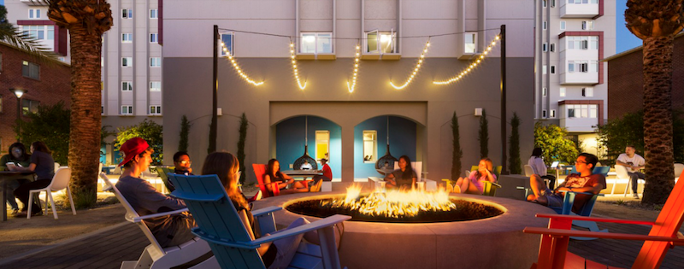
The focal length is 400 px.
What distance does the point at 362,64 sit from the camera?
1359 cm

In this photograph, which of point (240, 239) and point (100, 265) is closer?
point (240, 239)

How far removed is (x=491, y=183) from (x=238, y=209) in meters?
5.78

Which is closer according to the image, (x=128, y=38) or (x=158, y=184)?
(x=158, y=184)

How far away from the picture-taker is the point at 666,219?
94.2 inches

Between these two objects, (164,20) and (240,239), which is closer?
(240,239)

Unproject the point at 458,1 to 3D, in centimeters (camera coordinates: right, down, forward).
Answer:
(397, -454, 1363)

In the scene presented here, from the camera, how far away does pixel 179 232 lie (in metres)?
3.28

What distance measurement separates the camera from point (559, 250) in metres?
2.35

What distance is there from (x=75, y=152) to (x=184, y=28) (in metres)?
6.94

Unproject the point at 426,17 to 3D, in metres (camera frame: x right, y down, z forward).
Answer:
(2.90, -4.03, 13.77)

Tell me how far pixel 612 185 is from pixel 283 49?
10.7 m

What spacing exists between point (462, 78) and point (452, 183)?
427 centimetres

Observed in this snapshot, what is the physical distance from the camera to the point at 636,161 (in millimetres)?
10172

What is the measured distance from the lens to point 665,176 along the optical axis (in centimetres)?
812

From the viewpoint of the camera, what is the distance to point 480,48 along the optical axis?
13391 millimetres

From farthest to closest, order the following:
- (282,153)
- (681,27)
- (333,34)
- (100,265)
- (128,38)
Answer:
(128,38) > (282,153) > (333,34) > (681,27) > (100,265)

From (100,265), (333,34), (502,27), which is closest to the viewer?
(100,265)

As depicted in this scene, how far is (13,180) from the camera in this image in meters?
7.32

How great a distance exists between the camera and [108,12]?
8.68 metres

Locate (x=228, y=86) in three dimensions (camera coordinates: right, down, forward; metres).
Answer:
(-3.86, -1.63, 13.66)

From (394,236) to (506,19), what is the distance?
41.3 ft

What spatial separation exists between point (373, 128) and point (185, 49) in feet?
26.1
